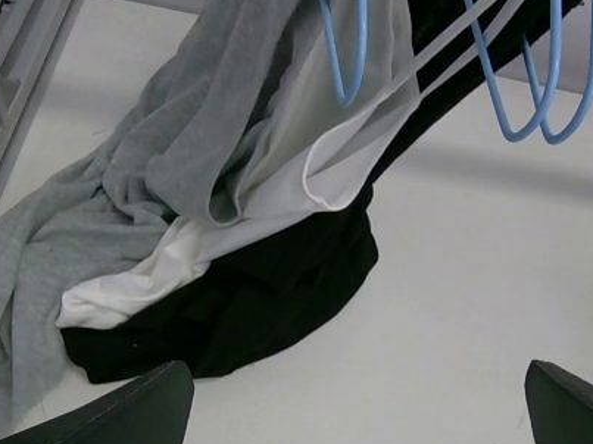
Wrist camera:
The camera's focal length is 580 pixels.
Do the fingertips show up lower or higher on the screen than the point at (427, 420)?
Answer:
higher
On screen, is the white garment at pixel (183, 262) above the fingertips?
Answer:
yes
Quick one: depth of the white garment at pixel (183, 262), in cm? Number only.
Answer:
43.9
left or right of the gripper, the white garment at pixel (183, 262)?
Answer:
left
